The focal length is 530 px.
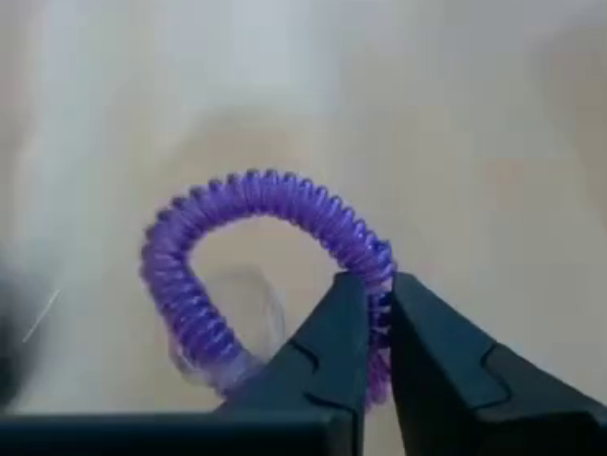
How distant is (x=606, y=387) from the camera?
0.126m

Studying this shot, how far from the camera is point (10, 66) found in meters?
0.196

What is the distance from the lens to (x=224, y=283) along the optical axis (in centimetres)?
15.4

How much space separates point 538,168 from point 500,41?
0.148 ft

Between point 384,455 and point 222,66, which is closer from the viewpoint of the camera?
point 384,455

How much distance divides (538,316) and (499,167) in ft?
0.143

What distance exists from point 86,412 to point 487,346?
0.396ft

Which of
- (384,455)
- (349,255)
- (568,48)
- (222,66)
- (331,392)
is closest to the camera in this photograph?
(331,392)

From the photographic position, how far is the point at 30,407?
0.152 m

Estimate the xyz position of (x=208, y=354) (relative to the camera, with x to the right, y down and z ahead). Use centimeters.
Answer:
(-1.9, 2.5, 10.9)

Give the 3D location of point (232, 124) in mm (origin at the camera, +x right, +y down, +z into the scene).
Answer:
(-22, -33, 171)

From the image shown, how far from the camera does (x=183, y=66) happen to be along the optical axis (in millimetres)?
182

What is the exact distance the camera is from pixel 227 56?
0.181m

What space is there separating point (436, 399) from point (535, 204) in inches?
3.55

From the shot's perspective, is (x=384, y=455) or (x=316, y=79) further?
(x=316, y=79)

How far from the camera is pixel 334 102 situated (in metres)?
0.167

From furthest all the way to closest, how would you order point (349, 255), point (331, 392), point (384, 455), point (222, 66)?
point (222, 66), point (384, 455), point (349, 255), point (331, 392)

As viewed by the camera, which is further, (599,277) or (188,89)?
(188,89)

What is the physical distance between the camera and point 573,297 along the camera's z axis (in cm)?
13.5

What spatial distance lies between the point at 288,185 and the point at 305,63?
81 mm

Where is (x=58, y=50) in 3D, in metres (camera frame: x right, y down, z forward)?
(-0.088, -0.064, 0.195)

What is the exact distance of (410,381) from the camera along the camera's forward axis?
3.40 inches

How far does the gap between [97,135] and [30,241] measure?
0.039m
